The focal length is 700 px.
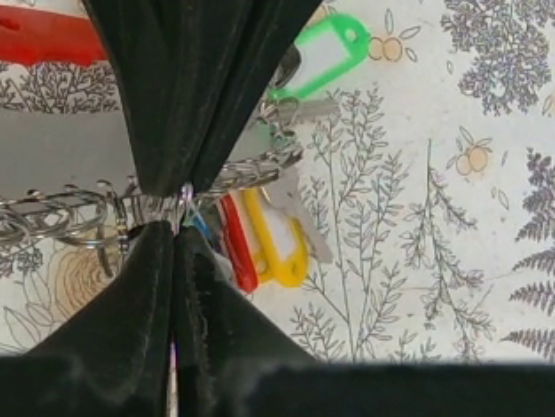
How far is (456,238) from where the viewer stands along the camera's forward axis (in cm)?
30.3

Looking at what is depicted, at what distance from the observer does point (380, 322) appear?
0.948ft

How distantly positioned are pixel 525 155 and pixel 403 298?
0.279 feet

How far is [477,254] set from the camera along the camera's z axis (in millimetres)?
308

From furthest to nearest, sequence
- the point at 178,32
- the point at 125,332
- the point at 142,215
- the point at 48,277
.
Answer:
1. the point at 48,277
2. the point at 142,215
3. the point at 178,32
4. the point at 125,332

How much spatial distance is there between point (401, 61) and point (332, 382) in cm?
26.5

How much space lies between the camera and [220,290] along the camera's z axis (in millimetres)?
104

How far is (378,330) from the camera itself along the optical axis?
0.29 metres

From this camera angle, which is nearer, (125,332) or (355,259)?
(125,332)

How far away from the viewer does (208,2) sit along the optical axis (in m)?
0.11

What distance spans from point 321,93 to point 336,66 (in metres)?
0.01

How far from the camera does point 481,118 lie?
1.000 feet

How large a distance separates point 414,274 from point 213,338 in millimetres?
217

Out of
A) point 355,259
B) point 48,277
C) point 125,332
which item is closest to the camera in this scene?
point 125,332

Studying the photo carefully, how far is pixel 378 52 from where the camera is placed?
11.10 inches

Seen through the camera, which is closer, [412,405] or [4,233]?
[412,405]

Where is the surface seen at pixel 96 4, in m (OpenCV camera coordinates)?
(-0.039, -0.044, 0.144)

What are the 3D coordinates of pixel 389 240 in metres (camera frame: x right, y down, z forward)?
(0.044, 0.012, 0.289)

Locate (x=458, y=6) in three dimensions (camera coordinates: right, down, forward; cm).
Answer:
(7.5, -8.5, 29.7)

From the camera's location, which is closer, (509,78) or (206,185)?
(206,185)

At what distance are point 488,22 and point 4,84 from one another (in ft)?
0.66

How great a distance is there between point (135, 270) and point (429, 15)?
8.62 inches

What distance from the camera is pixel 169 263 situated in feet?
0.38
